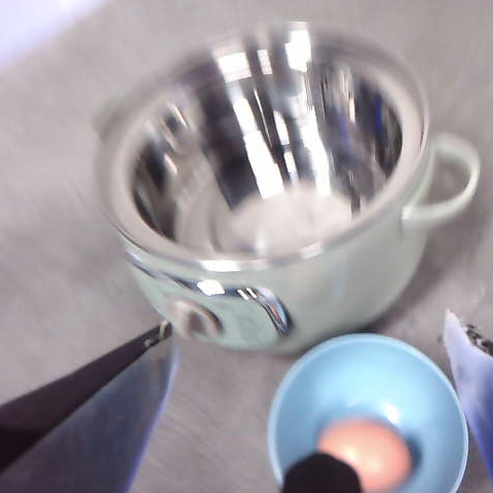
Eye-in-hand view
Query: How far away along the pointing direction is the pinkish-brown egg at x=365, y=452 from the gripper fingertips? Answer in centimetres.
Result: 11.1
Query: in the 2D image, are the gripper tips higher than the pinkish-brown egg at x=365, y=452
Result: yes
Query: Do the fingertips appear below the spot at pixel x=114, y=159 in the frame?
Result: yes
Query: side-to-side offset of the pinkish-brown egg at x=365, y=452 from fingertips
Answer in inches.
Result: right: 1.3
